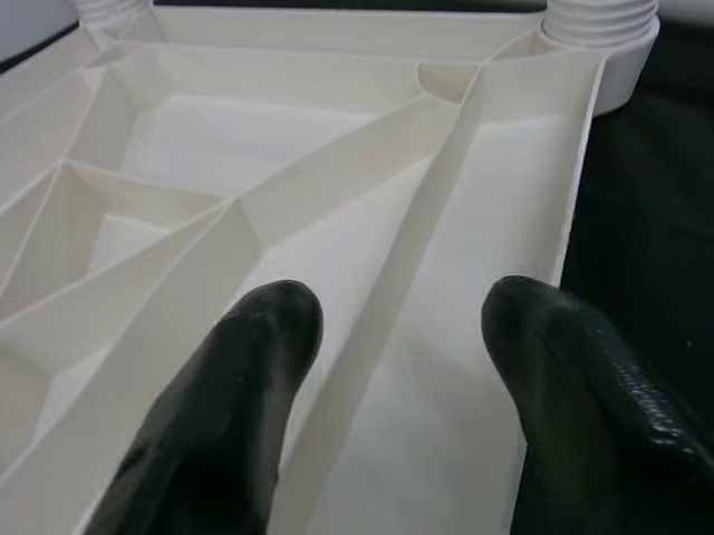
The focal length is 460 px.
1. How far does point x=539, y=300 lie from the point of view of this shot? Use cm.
8.1cm
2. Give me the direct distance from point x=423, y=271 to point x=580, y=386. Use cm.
12.0cm
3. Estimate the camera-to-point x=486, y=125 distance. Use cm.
23.2cm
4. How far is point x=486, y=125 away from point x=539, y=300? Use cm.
17.2cm
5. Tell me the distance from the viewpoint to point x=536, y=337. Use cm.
7.6cm
